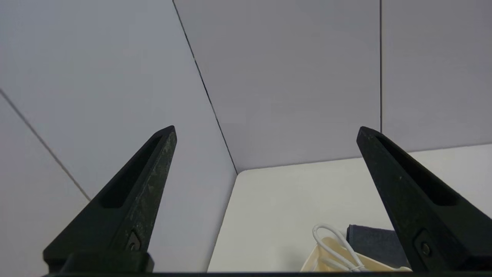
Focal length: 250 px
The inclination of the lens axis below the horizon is 29 deg.
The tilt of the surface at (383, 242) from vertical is 65 deg.
